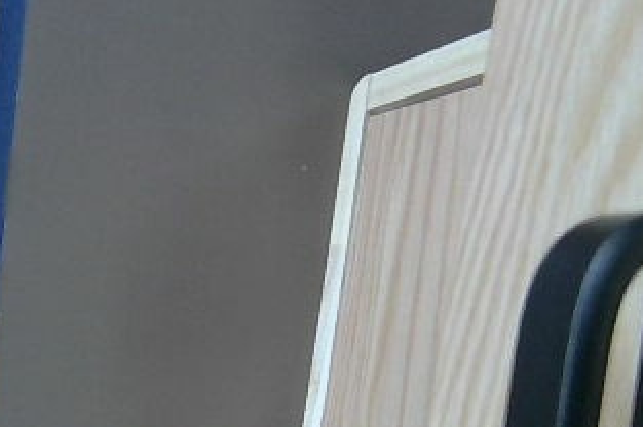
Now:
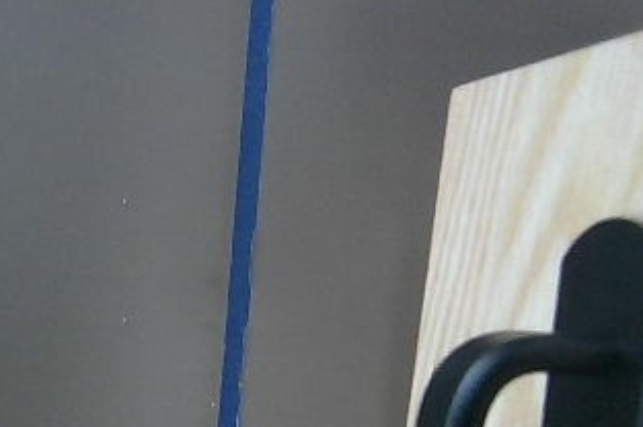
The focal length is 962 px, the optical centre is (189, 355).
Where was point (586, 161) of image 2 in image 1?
moved
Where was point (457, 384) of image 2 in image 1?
moved
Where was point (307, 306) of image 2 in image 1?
[71, 243]
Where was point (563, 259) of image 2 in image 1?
moved
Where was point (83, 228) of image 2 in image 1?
out of view
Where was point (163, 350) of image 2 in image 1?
out of view
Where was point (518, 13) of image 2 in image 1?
out of view
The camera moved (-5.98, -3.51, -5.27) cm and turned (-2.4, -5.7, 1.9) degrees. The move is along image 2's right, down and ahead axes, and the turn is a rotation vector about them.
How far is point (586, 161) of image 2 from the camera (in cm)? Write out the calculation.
In image 1: it moved, so can't triangulate
Estimated depth ~ 23.1 cm
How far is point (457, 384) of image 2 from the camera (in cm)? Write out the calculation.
In image 1: it moved, so can't triangulate
Estimated depth ~ 16.9 cm
